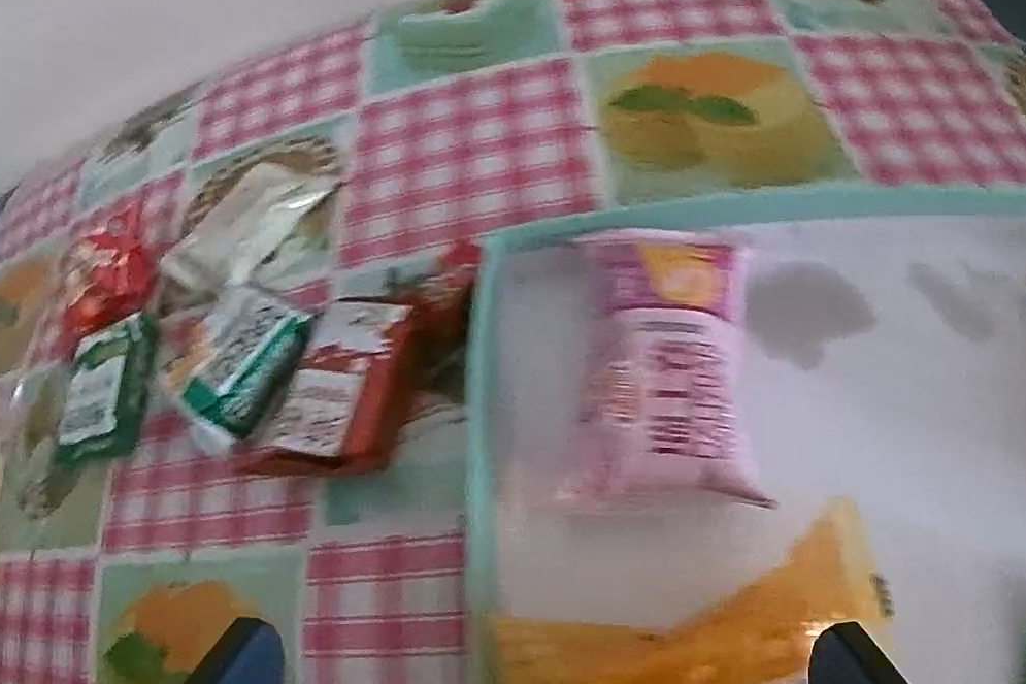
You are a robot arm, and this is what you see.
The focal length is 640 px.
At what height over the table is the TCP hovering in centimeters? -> The drop is 6.6 cm.
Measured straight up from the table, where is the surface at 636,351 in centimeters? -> It's 3.9 cm up.
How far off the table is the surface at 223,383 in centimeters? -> Its height is 2.6 cm.
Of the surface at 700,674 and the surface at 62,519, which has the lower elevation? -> It's the surface at 62,519.
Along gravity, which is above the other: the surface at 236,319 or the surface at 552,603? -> The surface at 236,319 is higher.
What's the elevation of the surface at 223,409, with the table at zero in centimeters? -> It's 2.2 cm up.
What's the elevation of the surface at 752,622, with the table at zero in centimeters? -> Its height is 3.9 cm.
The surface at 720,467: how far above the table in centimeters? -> Its height is 3.1 cm.
